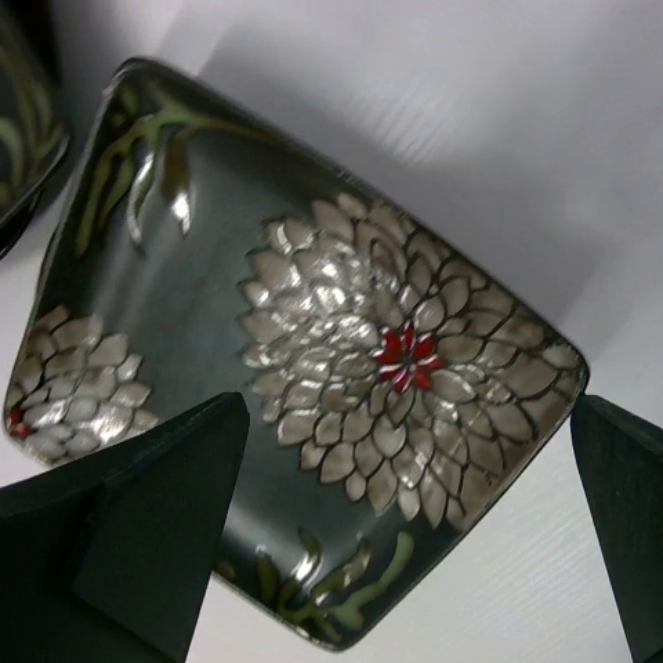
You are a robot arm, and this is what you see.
gripper axis vs the black flowered plate near 221,261: inside 30 mm? No.
How far must the jaws travel forward to reach the level of the black flowered plate near 221,261 in millimeters? Leave out the unit. 72
